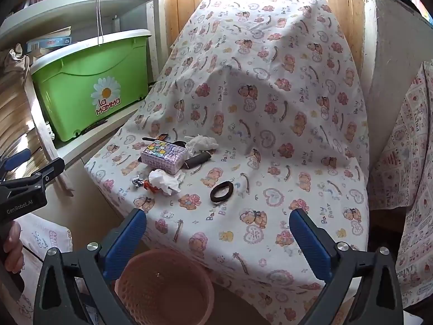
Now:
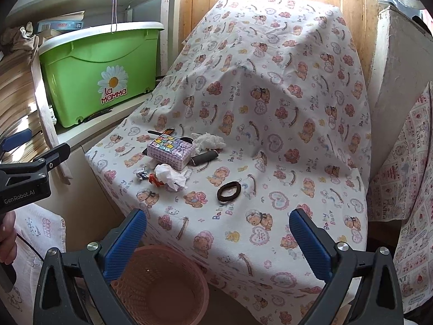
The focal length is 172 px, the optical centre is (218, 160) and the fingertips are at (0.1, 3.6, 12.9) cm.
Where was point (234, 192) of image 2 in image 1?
[227, 192]
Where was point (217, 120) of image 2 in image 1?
[208, 121]
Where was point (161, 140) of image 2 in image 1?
[154, 146]
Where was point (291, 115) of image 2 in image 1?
[281, 109]
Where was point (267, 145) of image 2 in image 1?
[260, 141]
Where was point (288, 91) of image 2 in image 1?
[275, 86]
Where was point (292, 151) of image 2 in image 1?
[286, 145]
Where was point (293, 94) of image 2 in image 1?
[281, 88]
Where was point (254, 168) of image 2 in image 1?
[246, 166]
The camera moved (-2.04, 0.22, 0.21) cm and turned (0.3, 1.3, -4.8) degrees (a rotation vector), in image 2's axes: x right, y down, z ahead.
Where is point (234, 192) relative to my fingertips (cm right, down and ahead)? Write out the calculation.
In image 1: (227, 192)
Lens distortion: small
Without the rotation = (227, 192) rotated by (-0.3, -1.3, 4.8) degrees = (220, 193)
Shift in x = 220 - 234 = -14 px
Pixels from centre = 220 - 218 = 2 px
Depth = (focal length * move right - pixels from centre * move ahead) / shift = (172 * (-2.04) - 2 * 0.21) / (-14) = (-350.88 - 0.42) / (-14) = -351.3 / (-14) = 25.1 cm
Right of the camera = (x - centre x) * depth / focal length = (234 - 218) * 25.1 / 172 = 2.3 cm
Down from the camera = (y - centre y) * depth / focal length = (192 - 160) * 25.1 / 172 = 4.7 cm
Offset = (right, down, depth) - fingertips = (2.3, 4.7, 25.1) - (0.1, 3.6, 12.9) = (2.2, 1.1, 12.2) cm
Between the fingers? no
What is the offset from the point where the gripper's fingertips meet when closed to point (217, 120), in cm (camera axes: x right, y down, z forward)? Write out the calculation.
In image 1: (208, 121)
Lens distortion: small
Without the rotation = (208, 121) rotated by (-0.3, -1.3, 4.8) degrees = (207, 121)
Shift in x = 207 - 217 = -10 px
Pixels from centre = 207 - 218 = -11 px
Depth = (focal length * move right - pixels from centre * move ahead) / shift = (172 * (-2.04) - (-11) * 0.21) / (-10) = (-350.88 - (-2.31)) / (-10) = -348.57 / (-10) = 34.9 cm
Right of the camera ≈ -0.3 cm
Down from the camera ≈ -8.3 cm
Offset = (right, down, depth) - fingertips = (-0.3, -8.3, 34.9) - (0.1, 3.6, 12.9) = (-0.4, -11.9, 22.0) cm
Between the fingers? no
